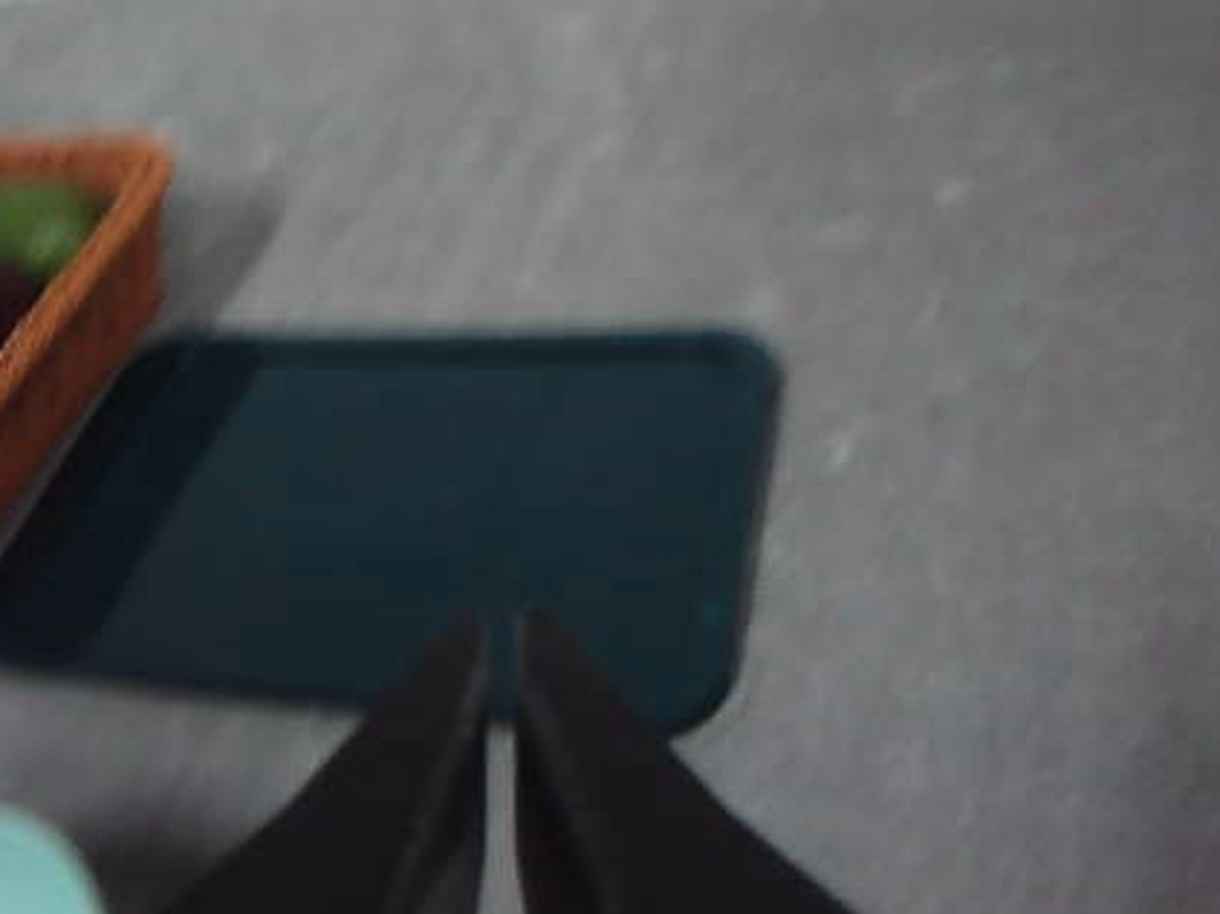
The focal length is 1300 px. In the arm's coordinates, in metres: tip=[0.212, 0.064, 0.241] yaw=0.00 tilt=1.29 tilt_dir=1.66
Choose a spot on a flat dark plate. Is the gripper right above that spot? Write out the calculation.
Flat dark plate: pixel (388, 504)
Where the gripper would land: below the image
Error right in the image ≈ -0.102 m
Error up in the image ≈ 0.244 m
Image right, in the arm's axes = (cos(yaw), sin(yaw)) = (cos(0.00), sin(0.00)) = (1.000, 0.000)
Image up, in the arm's axes = (-sin(yaw), cos(yaw)) = (0.000, 1.000)
Move = error right * image right + error up * image up = -0.102 * (1.000, 0.000) + 0.244 * (0.000, 1.000) = (-0.102, 0.244) m
Goal = tip + move = (0.212, 0.064) + (-0.102, 0.244) = (0.110, 0.308) m
Distance to move = sqrt((-0.102)^2 + 0.244^2) = 0.264 m
Lined up (within 0.02 m)? 0.264 >= 0.02, so no
